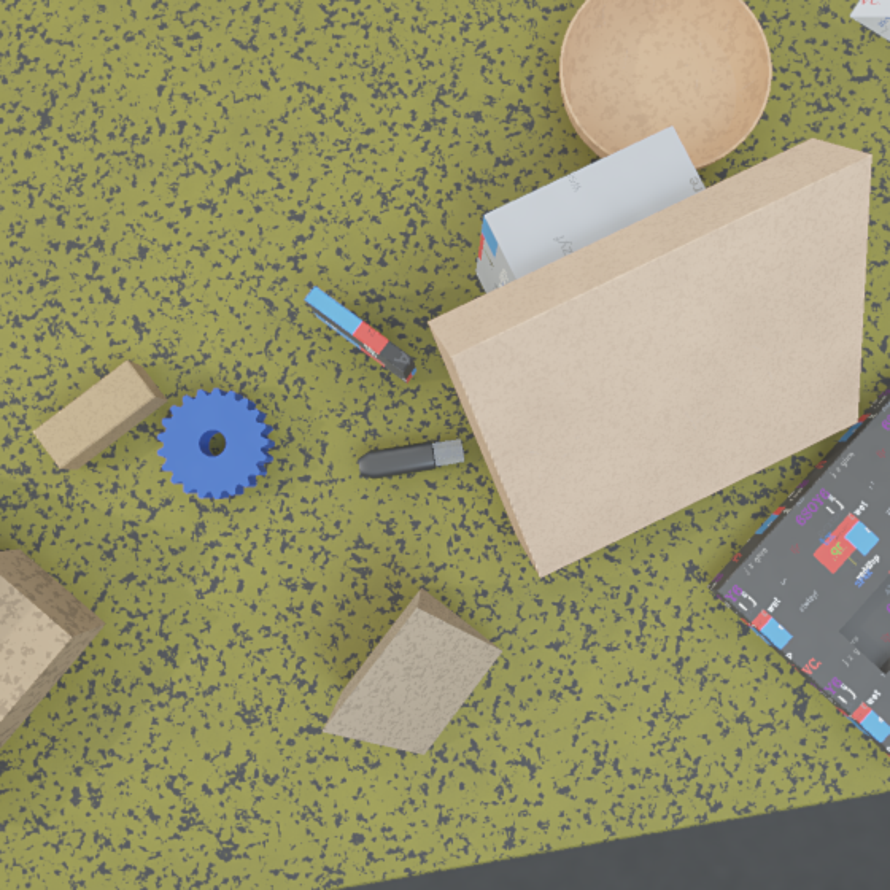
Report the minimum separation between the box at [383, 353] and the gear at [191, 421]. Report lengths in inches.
About 2.2 in.
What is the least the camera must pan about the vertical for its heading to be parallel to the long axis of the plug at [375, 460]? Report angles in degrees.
About 81 degrees.
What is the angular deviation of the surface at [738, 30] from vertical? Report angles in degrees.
About 21 degrees.
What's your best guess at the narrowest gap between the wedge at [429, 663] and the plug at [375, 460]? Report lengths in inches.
About 2.3 in.
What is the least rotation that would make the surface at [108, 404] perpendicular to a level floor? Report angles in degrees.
About 90 degrees.
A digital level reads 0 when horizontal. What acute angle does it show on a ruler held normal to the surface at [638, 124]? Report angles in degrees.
About 90 degrees.
